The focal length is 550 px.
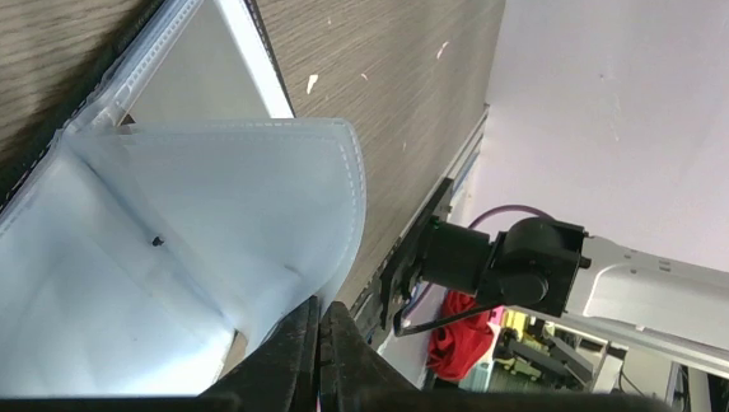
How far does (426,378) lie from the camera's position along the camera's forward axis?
0.960 metres

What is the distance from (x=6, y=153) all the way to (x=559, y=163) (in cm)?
74.5

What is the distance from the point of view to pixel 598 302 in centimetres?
48.3

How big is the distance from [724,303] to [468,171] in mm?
367

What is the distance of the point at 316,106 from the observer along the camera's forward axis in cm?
25.3

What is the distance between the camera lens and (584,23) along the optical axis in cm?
68.1

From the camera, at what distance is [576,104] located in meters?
0.729

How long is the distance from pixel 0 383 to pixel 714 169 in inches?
30.57

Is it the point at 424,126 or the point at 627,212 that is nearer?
the point at 424,126

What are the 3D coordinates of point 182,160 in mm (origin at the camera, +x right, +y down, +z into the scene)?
(-47, -12, 140)

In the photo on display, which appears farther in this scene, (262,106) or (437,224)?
(437,224)

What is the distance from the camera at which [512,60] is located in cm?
73.3

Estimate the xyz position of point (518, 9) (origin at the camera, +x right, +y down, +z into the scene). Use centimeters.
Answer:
(18.7, -24.0, 70.1)

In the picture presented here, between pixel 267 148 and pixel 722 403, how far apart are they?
43.00 inches

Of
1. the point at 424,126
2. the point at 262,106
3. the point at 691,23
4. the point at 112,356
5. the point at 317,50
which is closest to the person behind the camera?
the point at 112,356

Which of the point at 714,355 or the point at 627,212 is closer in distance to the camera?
the point at 714,355

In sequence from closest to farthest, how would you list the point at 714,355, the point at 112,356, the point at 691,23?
1. the point at 112,356
2. the point at 714,355
3. the point at 691,23

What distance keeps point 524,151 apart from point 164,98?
2.267 ft

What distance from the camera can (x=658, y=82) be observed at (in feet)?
2.230

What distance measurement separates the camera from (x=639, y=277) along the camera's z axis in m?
0.467

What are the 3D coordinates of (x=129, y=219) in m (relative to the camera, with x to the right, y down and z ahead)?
(-0.067, 0.004, 0.151)

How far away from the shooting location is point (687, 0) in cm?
63.3

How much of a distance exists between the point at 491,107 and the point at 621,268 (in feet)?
1.166
